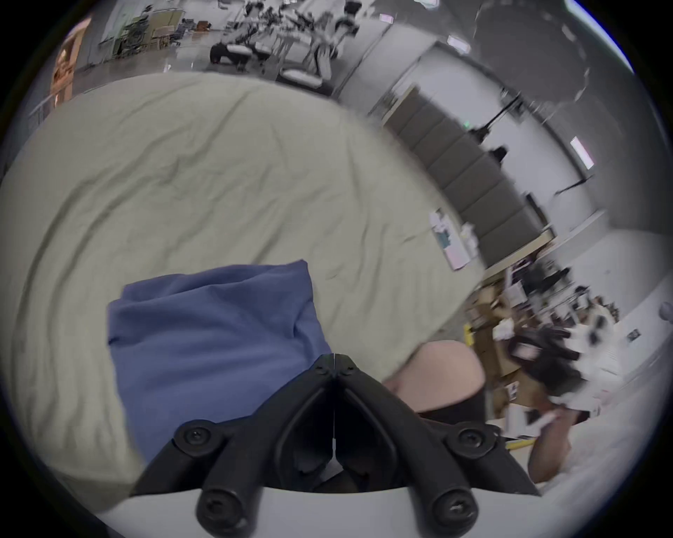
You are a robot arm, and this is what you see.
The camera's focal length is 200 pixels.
Give the depth of the spot at pixel x=311, y=233 relative to the camera.
The estimated depth of the spot at pixel x=311, y=233 from the camera is 30.5 cm.

Give the depth of the spot at pixel x=301, y=135 relative to the camera.
The estimated depth of the spot at pixel x=301, y=135 from the camera is 45.3 cm.

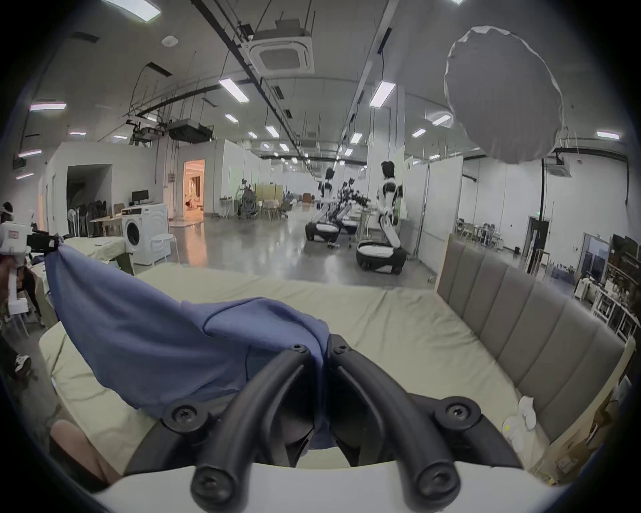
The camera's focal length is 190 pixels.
Give the depth of the spot at pixel x=428, y=354 relative to the camera.
The estimated depth of the spot at pixel x=428, y=354 from the camera is 56.2 cm.

Give the depth of the spot at pixel x=363, y=150 relative to the camera.
The estimated depth of the spot at pixel x=363, y=150 from the camera is 773.7 cm.

